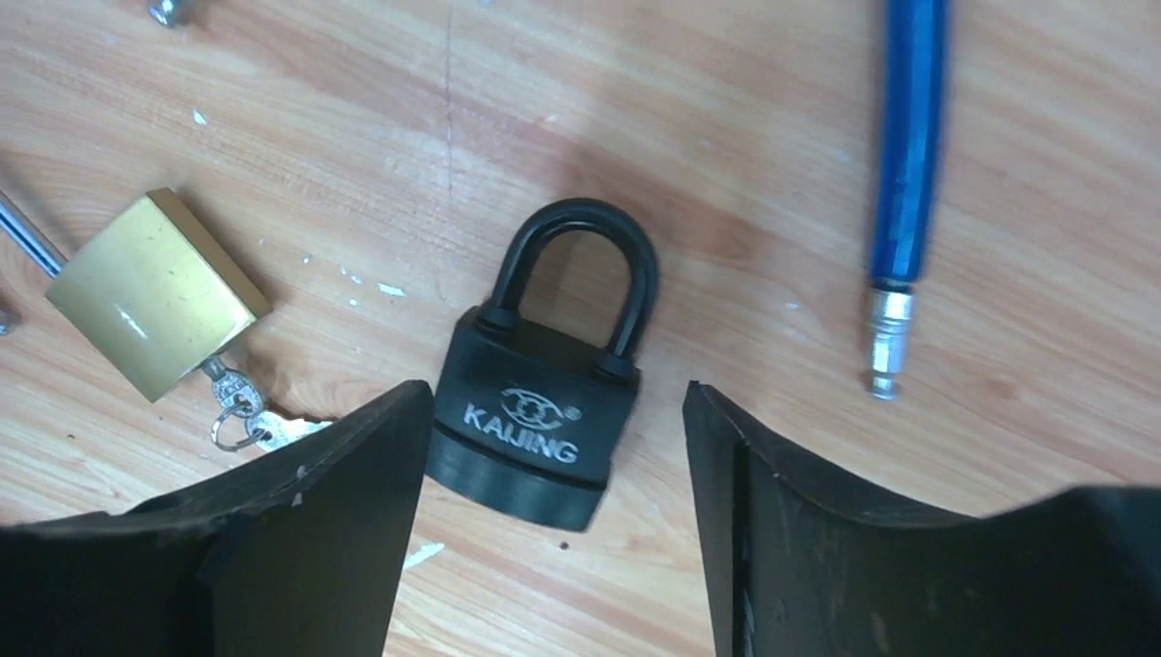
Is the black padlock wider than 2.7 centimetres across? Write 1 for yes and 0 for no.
1
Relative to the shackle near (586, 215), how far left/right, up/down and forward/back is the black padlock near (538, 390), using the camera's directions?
1.2 centimetres to the left / 4.4 centimetres down / 0.4 centimetres forward
